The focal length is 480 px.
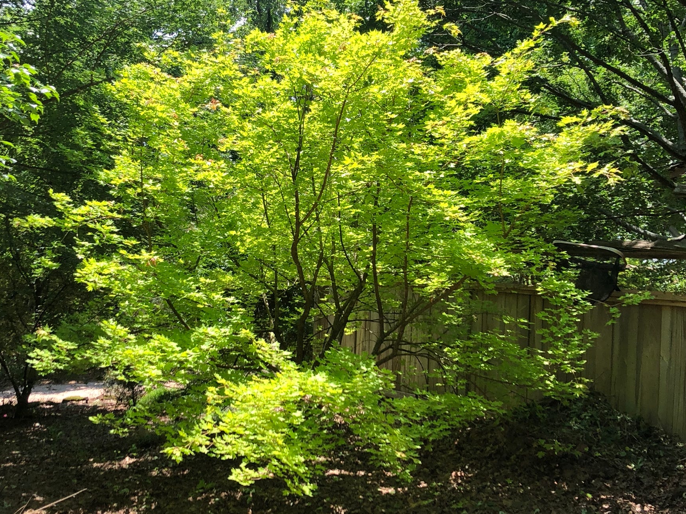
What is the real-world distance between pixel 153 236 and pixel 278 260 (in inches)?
65.3

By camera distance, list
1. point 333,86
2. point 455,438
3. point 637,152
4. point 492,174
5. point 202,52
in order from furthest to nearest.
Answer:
point 637,152, point 202,52, point 455,438, point 492,174, point 333,86

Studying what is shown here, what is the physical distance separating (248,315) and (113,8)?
7.84 m

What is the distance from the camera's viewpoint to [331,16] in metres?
4.42

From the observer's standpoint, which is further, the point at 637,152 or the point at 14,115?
the point at 637,152

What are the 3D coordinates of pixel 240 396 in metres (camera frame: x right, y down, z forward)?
(-0.64, 0.87, 2.96)

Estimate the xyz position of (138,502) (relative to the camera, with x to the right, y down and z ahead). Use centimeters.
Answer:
(-199, 239, 459)

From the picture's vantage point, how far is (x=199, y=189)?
4.97m

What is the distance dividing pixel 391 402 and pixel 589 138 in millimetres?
2837

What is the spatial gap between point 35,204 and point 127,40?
4.21 m

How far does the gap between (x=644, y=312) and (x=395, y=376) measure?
106 inches

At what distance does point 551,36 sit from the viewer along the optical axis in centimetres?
725

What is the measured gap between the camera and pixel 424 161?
3.81m

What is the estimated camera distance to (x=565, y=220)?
4.89m

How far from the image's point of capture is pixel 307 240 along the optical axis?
15.4ft

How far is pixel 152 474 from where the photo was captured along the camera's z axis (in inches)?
211

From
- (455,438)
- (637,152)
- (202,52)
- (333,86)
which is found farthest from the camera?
(637,152)

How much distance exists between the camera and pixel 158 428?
386 centimetres

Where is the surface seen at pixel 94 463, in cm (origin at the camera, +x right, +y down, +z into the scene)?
(-308, 257, 585)

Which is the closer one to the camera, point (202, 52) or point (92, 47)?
point (202, 52)

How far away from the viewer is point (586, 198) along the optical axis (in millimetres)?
7220

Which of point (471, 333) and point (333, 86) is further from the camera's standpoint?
point (471, 333)

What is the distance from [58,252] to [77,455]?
2784 millimetres
